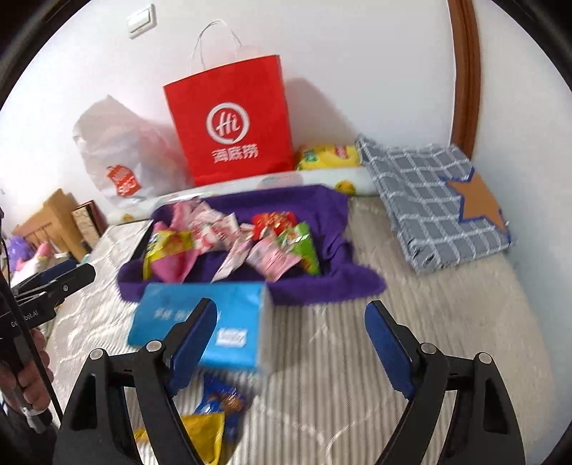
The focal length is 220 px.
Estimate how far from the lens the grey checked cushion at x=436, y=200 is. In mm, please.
about 321mm
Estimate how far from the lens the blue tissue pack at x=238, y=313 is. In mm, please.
about 192mm
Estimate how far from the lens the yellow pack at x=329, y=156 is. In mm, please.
about 439mm
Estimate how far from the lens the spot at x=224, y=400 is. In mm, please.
about 167mm
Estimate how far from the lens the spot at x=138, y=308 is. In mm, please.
about 201mm
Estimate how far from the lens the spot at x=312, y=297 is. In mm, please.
about 246mm
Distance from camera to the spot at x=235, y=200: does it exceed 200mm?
yep
